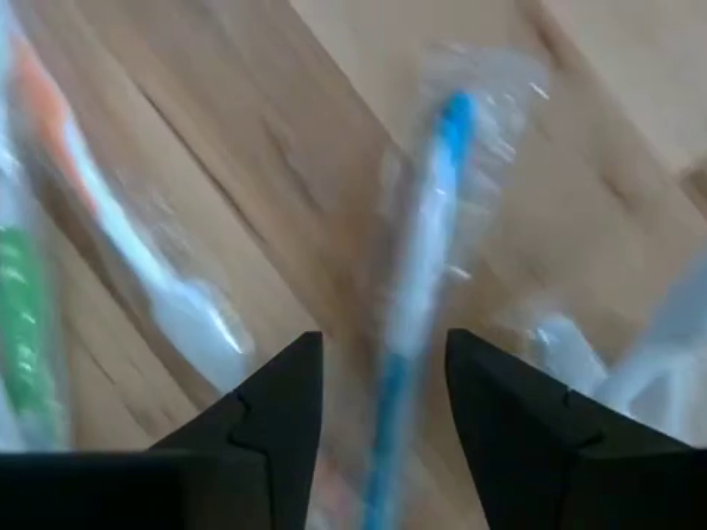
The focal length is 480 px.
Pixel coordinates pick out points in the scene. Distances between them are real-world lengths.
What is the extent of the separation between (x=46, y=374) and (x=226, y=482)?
4.49 inches

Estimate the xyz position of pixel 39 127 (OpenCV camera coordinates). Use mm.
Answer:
(-79, -34, 117)

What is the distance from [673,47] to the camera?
10.2 centimetres

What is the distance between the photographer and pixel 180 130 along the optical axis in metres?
0.122

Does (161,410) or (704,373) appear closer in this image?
(704,373)

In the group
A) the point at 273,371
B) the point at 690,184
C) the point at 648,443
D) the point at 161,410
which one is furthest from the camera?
the point at 161,410

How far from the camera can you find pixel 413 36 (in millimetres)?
110

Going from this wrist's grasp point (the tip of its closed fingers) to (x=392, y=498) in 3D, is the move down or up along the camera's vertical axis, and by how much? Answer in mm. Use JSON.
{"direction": "down", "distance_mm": 44}

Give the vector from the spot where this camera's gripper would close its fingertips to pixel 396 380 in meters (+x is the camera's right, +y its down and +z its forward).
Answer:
(0.002, 0.011, 0.011)

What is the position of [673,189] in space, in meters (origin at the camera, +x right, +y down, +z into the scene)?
(0.071, -0.017, 0.106)

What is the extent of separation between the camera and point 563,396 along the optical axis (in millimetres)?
71

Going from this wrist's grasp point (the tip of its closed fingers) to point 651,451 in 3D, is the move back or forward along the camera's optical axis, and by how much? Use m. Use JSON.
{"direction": "back", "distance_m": 0.053}

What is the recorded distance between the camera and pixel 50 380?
0.130m

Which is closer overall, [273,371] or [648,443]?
[648,443]

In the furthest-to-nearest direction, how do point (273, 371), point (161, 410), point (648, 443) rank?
1. point (161, 410)
2. point (273, 371)
3. point (648, 443)

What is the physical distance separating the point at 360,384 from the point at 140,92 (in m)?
0.095

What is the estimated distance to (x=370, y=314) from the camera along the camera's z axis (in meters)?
0.121

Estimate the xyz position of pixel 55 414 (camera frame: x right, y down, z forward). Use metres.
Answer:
(-0.083, 0.042, 0.130)

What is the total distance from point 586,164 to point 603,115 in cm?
1.1

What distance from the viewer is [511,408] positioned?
7.3 cm

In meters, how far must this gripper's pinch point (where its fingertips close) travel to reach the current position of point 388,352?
0.012

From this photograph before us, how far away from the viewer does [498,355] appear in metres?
0.089

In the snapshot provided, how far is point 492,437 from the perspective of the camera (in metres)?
0.080

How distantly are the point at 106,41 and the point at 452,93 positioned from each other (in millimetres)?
90

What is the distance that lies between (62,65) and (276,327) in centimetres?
9.0

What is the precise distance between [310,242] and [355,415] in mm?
47
